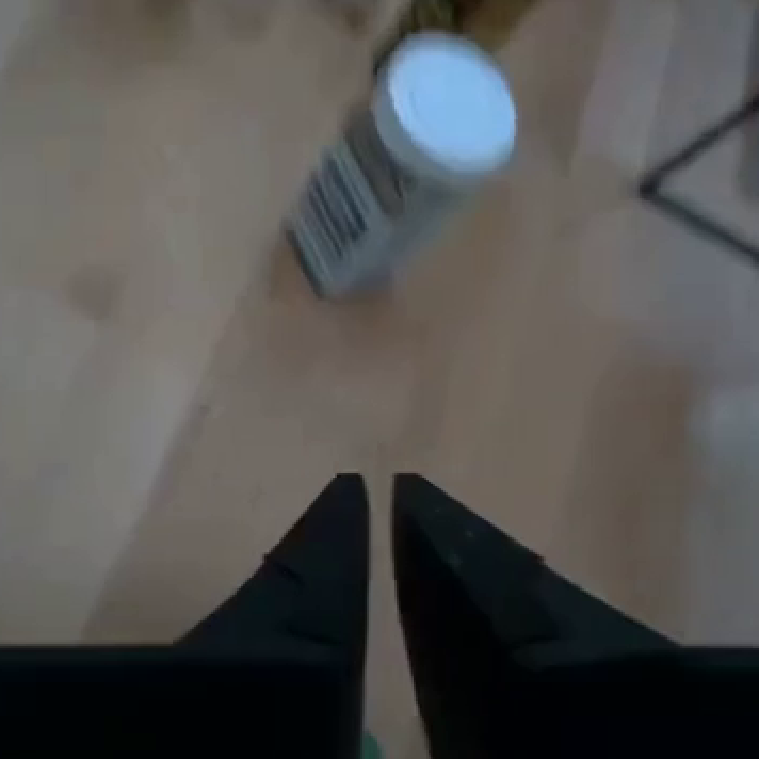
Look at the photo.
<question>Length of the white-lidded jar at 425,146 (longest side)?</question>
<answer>Around 11.2 cm, longest side.</answer>
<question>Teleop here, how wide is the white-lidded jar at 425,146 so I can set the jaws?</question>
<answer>roughly 4.6 cm</answer>
